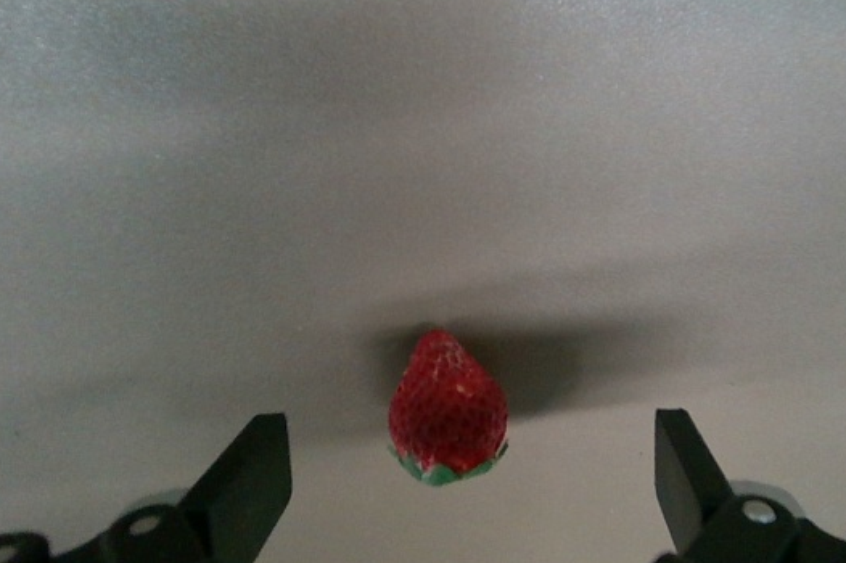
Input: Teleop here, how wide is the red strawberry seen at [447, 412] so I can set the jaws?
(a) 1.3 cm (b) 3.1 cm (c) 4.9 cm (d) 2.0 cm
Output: (b)
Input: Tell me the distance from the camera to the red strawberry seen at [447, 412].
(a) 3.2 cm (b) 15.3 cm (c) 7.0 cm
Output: (b)
